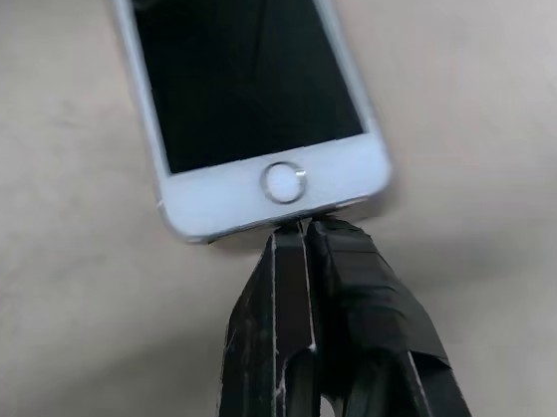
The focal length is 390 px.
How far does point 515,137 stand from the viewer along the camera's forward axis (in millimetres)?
130

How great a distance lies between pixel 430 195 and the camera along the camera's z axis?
120 mm

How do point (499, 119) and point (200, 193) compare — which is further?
point (499, 119)

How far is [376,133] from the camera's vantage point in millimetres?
105

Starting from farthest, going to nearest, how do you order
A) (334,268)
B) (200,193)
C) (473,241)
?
(473,241) → (200,193) → (334,268)

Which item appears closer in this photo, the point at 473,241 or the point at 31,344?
the point at 31,344

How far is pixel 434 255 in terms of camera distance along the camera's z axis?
0.116 metres

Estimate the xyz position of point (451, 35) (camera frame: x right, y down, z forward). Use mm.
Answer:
(58, -58, 131)

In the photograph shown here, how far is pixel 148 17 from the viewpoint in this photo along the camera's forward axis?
10.2 cm

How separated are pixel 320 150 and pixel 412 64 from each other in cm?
5.2

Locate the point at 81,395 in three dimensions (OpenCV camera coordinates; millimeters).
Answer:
(-47, 45, 92)

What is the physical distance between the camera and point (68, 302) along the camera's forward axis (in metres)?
0.096

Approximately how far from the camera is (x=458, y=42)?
0.132m

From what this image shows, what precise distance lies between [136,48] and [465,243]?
0.108 m

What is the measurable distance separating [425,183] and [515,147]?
37 mm

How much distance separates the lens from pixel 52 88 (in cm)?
10.3

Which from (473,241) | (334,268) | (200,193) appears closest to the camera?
(334,268)

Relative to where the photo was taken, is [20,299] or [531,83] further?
[531,83]

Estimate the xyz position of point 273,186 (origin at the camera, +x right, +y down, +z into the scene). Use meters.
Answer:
(-0.001, -0.005, 0.094)

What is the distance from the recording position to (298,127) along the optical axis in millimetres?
100

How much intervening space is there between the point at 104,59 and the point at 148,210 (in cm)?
4.5

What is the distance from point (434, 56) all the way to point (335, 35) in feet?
0.128

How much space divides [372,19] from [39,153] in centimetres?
10.7
